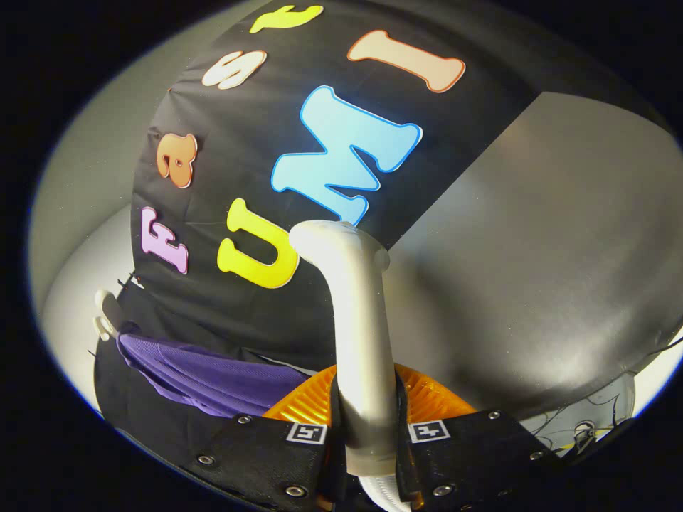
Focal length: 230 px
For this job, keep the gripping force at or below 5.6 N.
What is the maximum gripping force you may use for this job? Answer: 5.6 N.
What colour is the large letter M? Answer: Light blue.
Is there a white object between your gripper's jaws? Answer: Yes, there is.
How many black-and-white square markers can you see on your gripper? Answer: There are two square markers on my gripper.
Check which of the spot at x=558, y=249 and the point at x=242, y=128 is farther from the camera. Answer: the point at x=242, y=128
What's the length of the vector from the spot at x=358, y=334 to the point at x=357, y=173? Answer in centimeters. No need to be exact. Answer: roughly 51 cm
